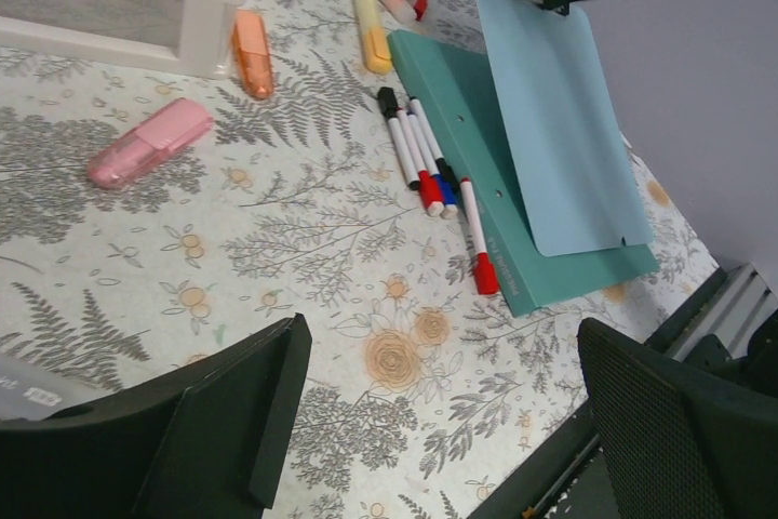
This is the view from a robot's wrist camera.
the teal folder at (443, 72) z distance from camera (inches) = 18.6
